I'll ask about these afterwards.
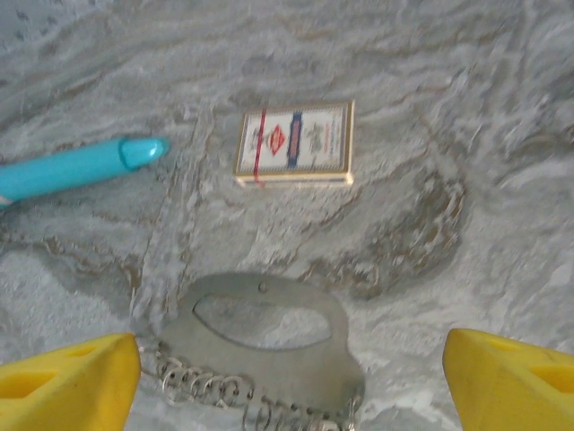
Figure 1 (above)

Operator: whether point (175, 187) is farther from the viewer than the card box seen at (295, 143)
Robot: Yes.
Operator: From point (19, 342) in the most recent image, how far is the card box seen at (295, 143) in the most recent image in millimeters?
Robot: 288 millimetres.
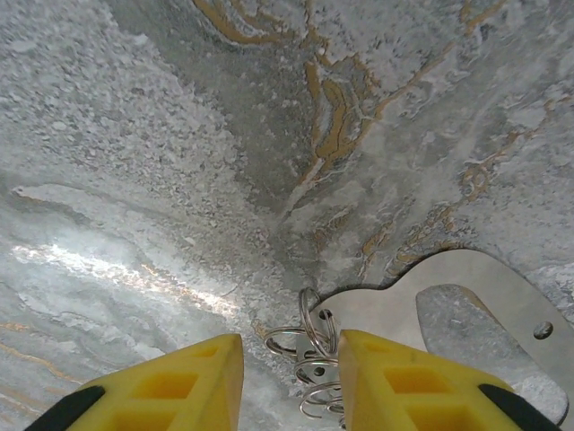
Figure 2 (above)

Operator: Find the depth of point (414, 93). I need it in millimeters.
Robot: 102 millimetres.
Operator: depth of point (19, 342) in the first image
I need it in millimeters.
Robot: 296 millimetres.
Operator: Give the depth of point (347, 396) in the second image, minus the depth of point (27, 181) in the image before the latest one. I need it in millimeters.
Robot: -232 millimetres.
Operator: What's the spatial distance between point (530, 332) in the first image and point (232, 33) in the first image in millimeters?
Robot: 343 millimetres.
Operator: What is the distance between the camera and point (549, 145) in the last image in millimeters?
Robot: 112 millimetres.
